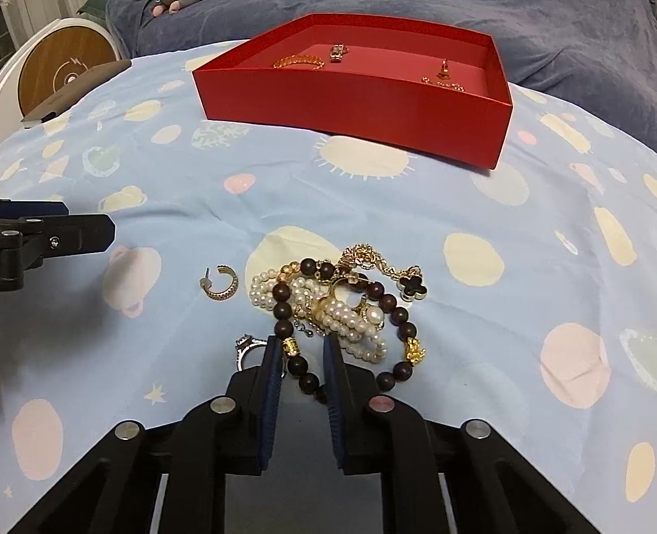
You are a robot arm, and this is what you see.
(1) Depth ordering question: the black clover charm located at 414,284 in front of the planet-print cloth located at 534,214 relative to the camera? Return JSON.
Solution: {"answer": true}
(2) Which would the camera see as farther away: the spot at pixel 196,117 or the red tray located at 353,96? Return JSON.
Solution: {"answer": "spot at pixel 196,117"}
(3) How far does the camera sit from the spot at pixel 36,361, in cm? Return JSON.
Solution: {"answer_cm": 11.7}
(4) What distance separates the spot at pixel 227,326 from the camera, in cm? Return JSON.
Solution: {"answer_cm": 13.5}
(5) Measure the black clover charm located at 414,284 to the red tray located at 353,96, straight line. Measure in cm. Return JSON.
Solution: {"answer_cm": 12.7}
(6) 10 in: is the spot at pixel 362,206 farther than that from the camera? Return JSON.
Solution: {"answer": false}
